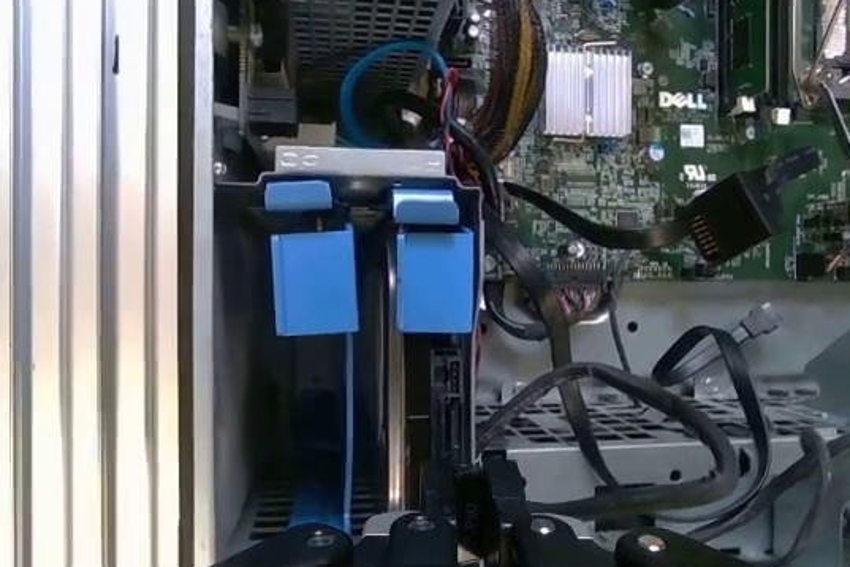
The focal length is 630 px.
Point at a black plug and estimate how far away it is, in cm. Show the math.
Pixel: (738, 213)
Endpoints: (744, 172), (774, 233)
Span in the image = √((774 - 744)² + (233 - 172)²) = 68 px
Real span ≈ 3.1 cm
Depth = focal length × real span / span in the image = 630 × 3.1 / 68 = 28.7 cm
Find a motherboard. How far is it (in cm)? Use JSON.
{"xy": [717, 83], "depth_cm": 31.8}
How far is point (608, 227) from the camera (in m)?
0.309
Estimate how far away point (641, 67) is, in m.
0.312
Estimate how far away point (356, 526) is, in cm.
19.5
